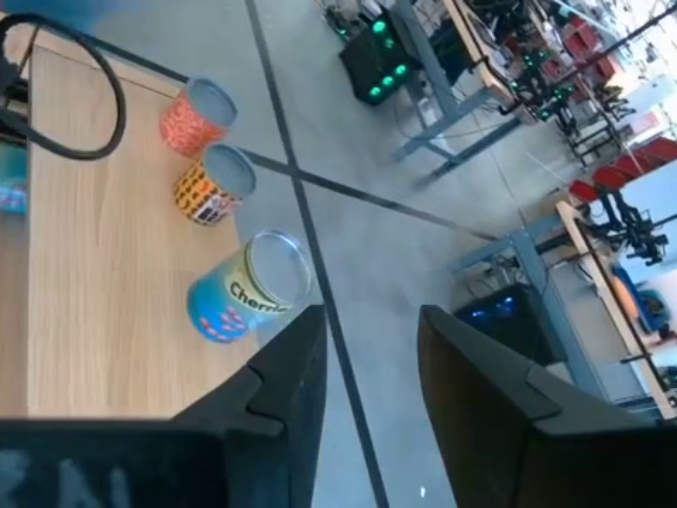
What gripper opening do I need for the orange-patterned can at <216, 184>? I need it in millimeters.
That'd be about 56mm.

What is the true length of the orange-patterned can at <216, 184>, not its size in pixels? I need it in millimeters.
That's around 84mm.

How far is the orange-patterned can at <216, 184> from where the picture was taken? I need it in millimeters.
Close to 420mm.

